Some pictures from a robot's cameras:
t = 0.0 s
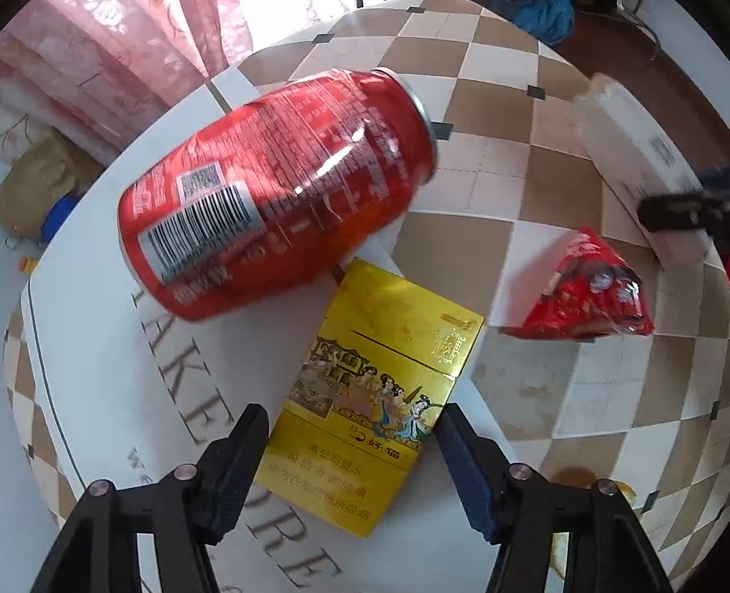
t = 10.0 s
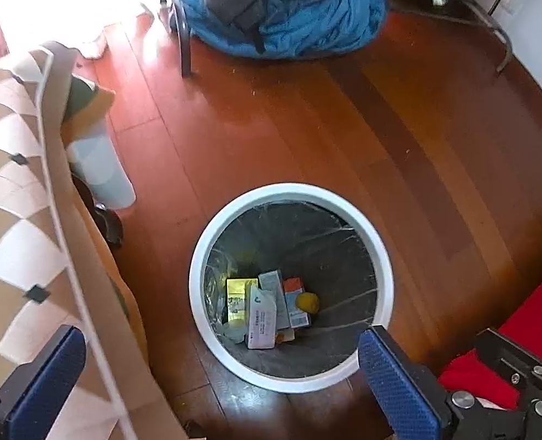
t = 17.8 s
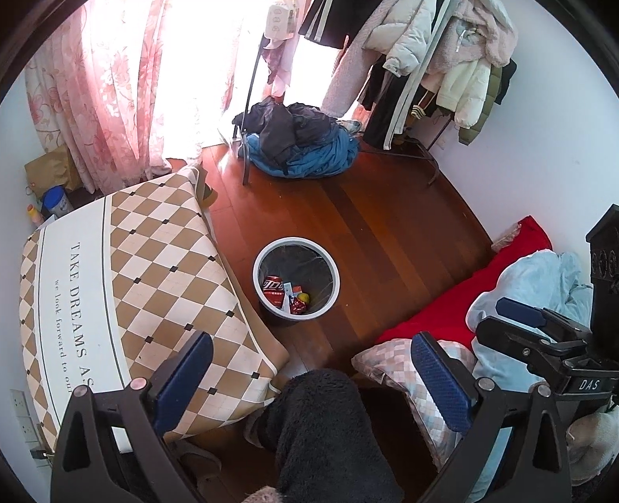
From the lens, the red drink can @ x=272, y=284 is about 78.0 cm away.
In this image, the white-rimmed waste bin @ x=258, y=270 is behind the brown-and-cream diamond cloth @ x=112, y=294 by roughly 30.3 cm.
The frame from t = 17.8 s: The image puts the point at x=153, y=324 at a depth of 35.5 cm.
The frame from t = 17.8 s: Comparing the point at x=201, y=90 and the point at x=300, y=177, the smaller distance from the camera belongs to the point at x=201, y=90.
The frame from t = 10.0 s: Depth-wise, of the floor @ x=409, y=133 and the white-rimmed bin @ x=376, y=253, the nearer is the white-rimmed bin.
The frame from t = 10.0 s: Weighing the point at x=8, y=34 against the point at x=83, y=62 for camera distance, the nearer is the point at x=8, y=34.
